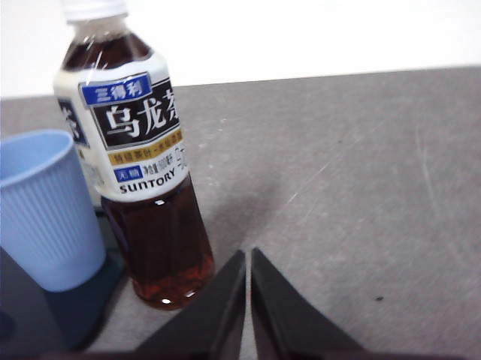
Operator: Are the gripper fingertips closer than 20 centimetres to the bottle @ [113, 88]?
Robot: Yes
